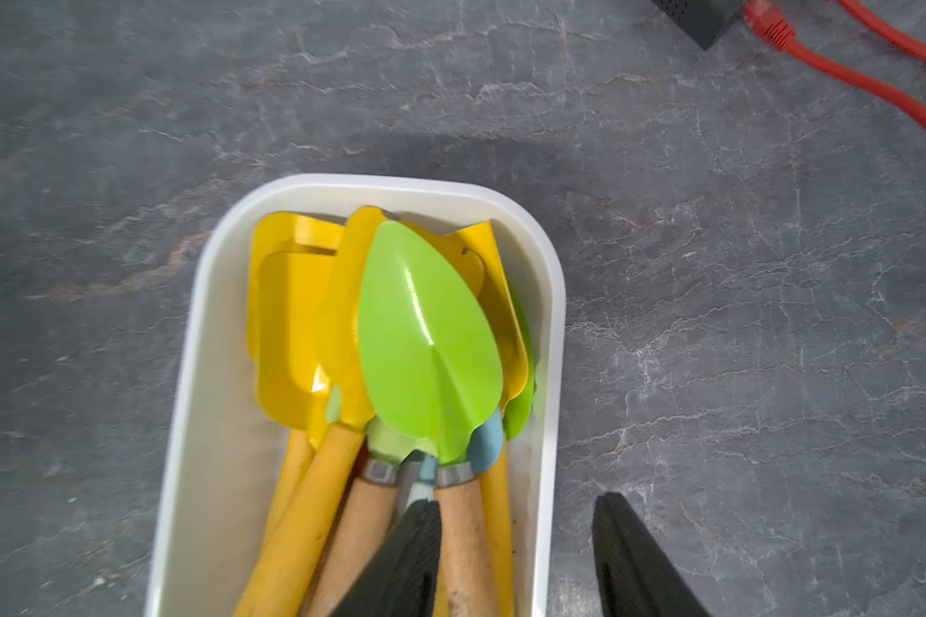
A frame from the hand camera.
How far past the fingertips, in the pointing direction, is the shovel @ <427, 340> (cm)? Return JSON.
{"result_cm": 7.5}
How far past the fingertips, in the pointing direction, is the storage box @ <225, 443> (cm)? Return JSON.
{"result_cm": 6.8}
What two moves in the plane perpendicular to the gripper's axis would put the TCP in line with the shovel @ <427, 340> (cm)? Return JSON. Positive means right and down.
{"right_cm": -3.9, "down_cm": -1.0}
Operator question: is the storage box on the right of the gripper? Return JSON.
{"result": false}
